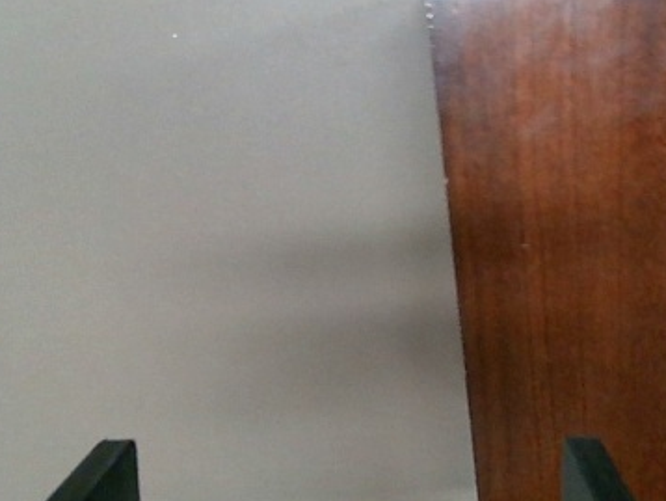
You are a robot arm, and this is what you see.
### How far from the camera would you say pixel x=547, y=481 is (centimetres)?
I'd estimate 40.0cm.

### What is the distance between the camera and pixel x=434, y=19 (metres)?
I'd say 0.343m.

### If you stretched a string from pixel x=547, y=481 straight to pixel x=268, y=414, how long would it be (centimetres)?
Around 30.3cm.

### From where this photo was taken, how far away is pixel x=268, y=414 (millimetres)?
Depth: 648mm.

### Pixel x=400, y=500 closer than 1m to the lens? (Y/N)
Y

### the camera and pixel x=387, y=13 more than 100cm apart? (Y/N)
N

